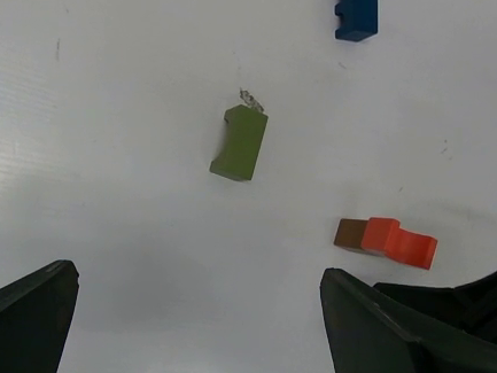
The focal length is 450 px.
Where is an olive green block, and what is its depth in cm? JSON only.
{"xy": [246, 122], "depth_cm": 39.0}
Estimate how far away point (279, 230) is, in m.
0.44
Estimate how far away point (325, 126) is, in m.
0.46
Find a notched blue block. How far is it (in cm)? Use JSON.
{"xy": [356, 9], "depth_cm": 43.3}
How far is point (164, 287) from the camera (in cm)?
40.0
